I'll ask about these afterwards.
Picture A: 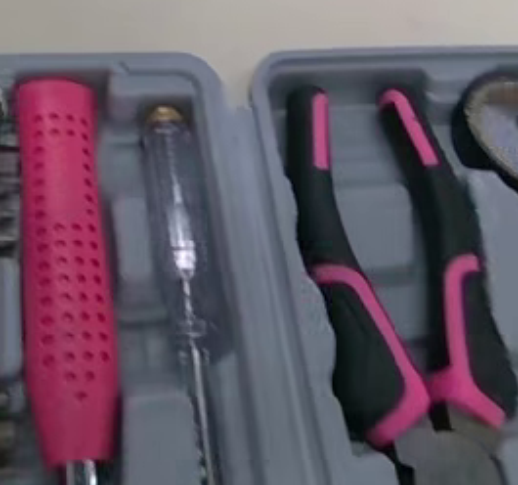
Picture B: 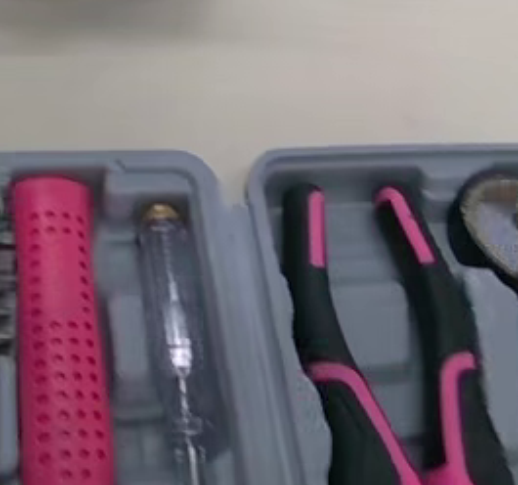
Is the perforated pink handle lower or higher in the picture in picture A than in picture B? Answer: higher
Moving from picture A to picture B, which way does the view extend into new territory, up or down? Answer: up
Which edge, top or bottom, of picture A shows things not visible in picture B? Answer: bottom
